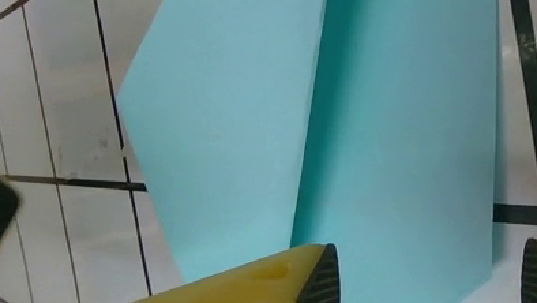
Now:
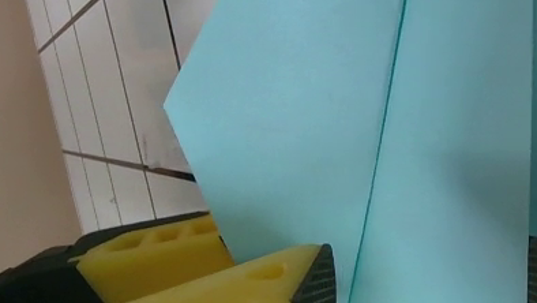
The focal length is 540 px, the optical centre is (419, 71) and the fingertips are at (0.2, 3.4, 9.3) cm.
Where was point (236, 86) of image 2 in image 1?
[184, 83]
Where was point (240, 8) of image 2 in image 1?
[192, 12]
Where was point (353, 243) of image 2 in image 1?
[287, 236]
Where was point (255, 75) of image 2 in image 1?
[203, 73]
